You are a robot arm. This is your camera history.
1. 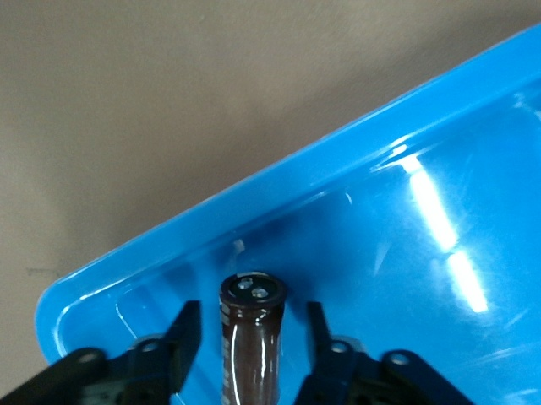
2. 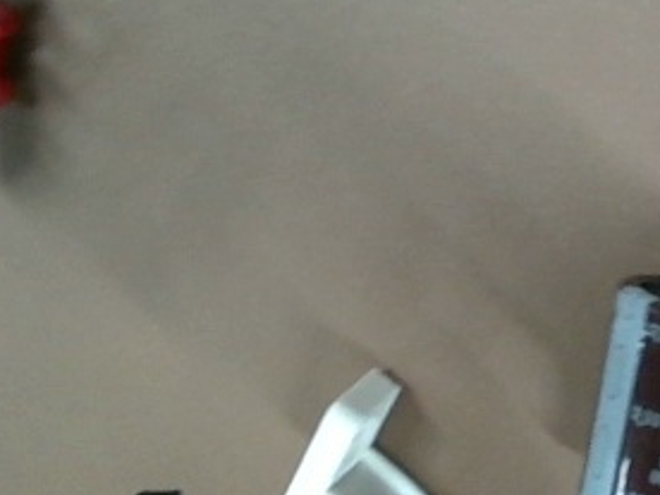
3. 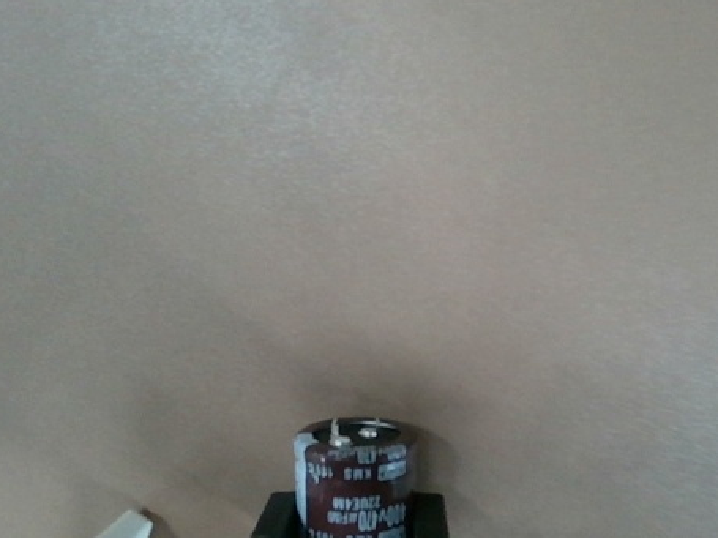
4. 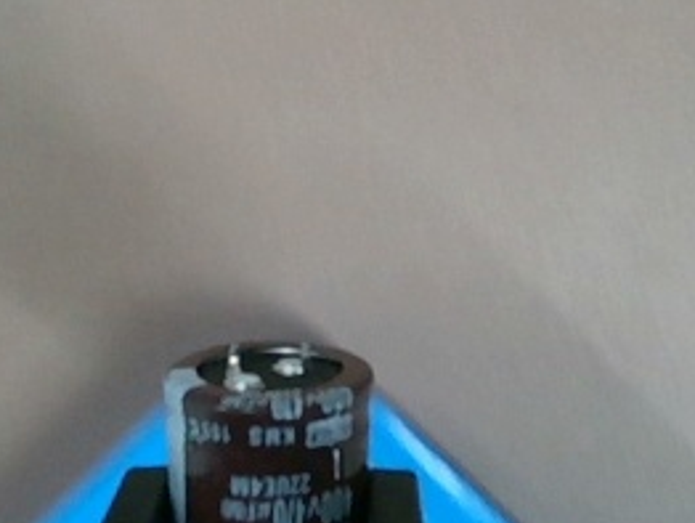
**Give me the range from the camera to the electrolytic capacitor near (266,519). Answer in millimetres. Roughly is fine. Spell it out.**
one hundred forty-two millimetres

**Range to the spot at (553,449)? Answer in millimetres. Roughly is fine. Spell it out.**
two hundred sixty-eight millimetres

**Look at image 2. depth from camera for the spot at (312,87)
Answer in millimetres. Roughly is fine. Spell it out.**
two hundred ten millimetres

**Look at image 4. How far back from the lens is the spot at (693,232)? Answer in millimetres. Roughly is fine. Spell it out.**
two hundred fifty-eight millimetres

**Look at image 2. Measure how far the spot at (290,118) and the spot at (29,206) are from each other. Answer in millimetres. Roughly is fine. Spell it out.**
seventy-four millimetres

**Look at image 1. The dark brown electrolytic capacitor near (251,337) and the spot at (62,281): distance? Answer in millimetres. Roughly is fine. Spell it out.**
eighty-two millimetres

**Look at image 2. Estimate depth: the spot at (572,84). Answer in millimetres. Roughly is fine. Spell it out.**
one hundred eighty-seven millimetres

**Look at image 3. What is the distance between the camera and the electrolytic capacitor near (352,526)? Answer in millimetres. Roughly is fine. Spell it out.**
one hundred thirty-five millimetres

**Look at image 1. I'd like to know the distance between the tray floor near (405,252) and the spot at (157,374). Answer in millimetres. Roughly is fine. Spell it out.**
one hundred four millimetres

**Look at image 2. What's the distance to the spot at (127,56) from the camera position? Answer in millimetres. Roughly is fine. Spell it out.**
two hundred twenty-seven millimetres

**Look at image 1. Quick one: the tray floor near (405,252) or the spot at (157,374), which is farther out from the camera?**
the tray floor near (405,252)

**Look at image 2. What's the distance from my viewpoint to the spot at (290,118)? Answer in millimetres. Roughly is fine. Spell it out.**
two hundred fourteen millimetres

